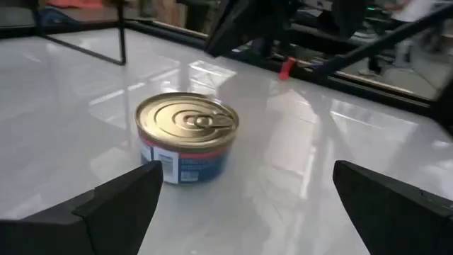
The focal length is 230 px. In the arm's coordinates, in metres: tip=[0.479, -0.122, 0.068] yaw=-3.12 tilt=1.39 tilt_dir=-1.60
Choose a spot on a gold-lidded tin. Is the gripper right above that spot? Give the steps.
Gold-lidded tin: at (187, 124)
Going straight down, the gripper lands at: (218, 254)
Offset right in the picture ≈ -0.037 m
Offset up in the picture ≈ 0.067 m
Picture right, in the arm's axes = (cos(yaw), sin(yaw)) = (cos(-3.12), sin(-3.12)) = (-1.000, -0.022)
Picture up, in the arm's axes = (-sin(yaw), cos(yaw)) = (0.022, -1.000)
Move = offset right × picture right + offset up × picture up = -0.037 × (-1.000, -0.022) + 0.067 × (0.022, -1.000) = (0.038, -0.066) m
Target = tip + move = (0.479, -0.122) + (0.038, -0.066) = (0.517, -0.188) m
Distance to move = √(0.038² + (-0.066)²) = 0.076 m
Lined up (within 0.02 m)? 0.076 ≥ 0.02, so no
